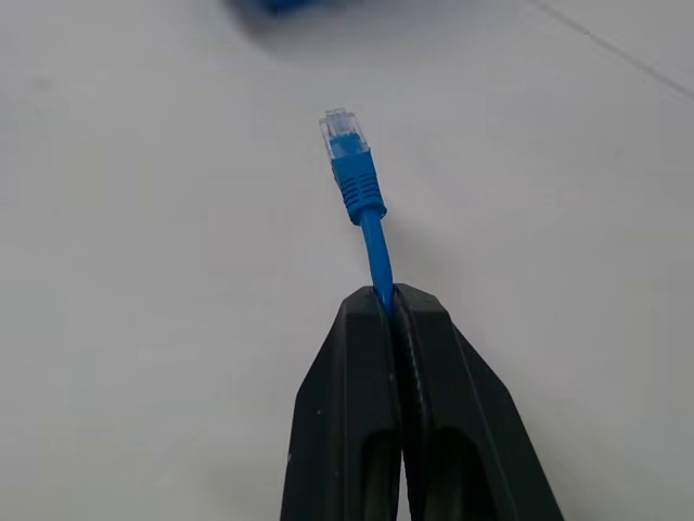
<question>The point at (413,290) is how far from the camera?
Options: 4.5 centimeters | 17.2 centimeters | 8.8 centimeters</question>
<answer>8.8 centimeters</answer>
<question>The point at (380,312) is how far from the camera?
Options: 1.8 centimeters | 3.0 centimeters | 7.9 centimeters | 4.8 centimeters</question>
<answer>7.9 centimeters</answer>
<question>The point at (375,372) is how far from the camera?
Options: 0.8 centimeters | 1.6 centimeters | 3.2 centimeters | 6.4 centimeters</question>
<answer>6.4 centimeters</answer>
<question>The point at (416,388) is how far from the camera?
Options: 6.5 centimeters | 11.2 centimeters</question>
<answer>6.5 centimeters</answer>
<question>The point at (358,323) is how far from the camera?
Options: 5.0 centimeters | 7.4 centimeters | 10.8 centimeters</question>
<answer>7.4 centimeters</answer>
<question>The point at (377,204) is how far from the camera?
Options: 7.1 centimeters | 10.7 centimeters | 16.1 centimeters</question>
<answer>10.7 centimeters</answer>
